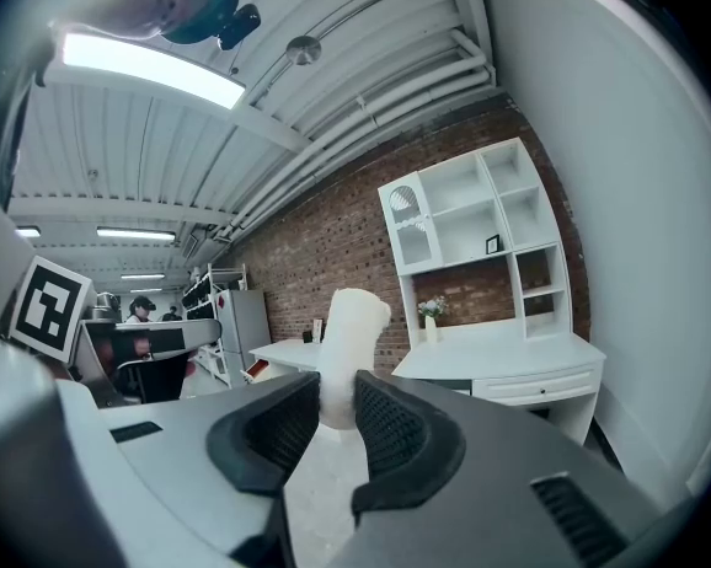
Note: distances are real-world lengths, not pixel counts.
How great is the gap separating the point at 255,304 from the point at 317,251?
47.91 inches

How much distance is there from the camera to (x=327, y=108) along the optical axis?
1431 mm

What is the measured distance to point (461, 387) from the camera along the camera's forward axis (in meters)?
0.739

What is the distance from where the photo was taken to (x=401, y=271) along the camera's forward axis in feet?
4.007

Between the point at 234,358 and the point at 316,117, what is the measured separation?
9.909 ft

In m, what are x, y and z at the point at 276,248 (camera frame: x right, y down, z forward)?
(-1.125, -0.501, 2.476)

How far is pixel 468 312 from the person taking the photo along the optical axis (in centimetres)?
128.3

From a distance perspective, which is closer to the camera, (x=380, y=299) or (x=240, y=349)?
(x=380, y=299)

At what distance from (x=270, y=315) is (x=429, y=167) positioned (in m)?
2.604

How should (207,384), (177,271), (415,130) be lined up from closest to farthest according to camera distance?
(415,130), (207,384), (177,271)

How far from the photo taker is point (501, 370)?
0.667 metres

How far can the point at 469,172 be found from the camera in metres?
1.144

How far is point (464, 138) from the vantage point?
1.215 m

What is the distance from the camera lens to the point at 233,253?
328.9cm

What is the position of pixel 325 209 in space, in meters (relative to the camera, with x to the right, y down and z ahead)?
(-0.334, -0.844, 1.994)

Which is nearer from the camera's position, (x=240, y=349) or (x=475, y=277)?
(x=475, y=277)

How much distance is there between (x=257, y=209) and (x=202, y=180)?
2.905 feet

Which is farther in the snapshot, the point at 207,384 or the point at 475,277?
the point at 207,384

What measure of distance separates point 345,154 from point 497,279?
5.790 ft

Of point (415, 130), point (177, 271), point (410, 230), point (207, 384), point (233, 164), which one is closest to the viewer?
point (410, 230)

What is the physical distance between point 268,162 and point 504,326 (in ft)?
9.526

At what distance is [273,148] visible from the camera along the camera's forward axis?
68.54 inches

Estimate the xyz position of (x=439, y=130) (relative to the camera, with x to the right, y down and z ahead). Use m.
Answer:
(0.776, -1.358, 1.315)
